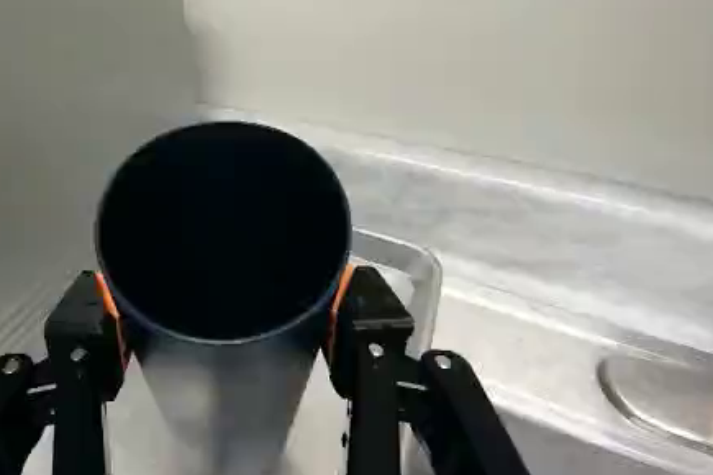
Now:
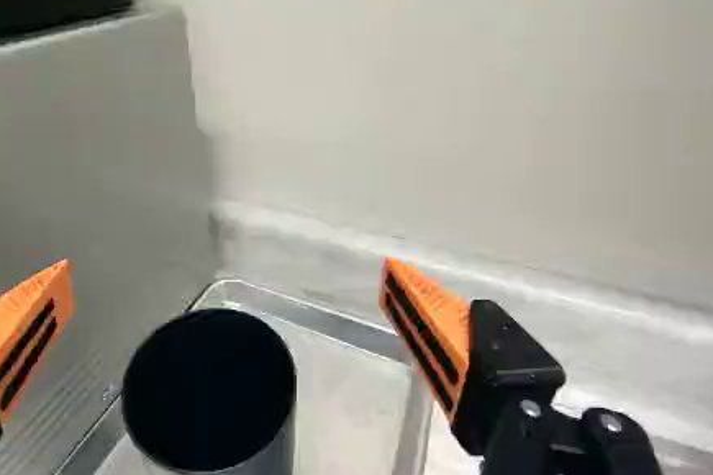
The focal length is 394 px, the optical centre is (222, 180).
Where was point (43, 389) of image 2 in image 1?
[15, 288]
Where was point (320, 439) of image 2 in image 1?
hidden
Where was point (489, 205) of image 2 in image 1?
[507, 97]
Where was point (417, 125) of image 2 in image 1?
[434, 3]
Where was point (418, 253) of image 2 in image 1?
[426, 155]
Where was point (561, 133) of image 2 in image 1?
[600, 4]
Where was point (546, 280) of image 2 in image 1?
[561, 180]
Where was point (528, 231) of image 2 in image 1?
[548, 126]
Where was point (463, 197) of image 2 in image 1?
[478, 89]
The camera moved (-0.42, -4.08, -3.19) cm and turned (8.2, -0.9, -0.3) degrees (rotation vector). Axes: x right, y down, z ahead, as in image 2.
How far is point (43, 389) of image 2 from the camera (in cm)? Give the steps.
Match in image 1: (15, 288)
Lens distortion: small
With the camera's turn undone = (15, 288) rotated by (-8.2, 0.9, 0.3) degrees = (12, 349)
Disparity in y = 349 - 389 = -40 px
Pixels from centre = 349 - 180 = 169 px
Depth = (focal length × move down - pixels from centre × move ahead) / disparity = (394 × (-4.08) - 169 × (-3.19)) / (-40) = (-1607.52 - (-539.11)) / (-40) = -1068.41 / (-40) = 26.7 cm
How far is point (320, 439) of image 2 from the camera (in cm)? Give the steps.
Match in image 1: hidden, so can't triangulate
Depth by eye ≈ 32.1 cm
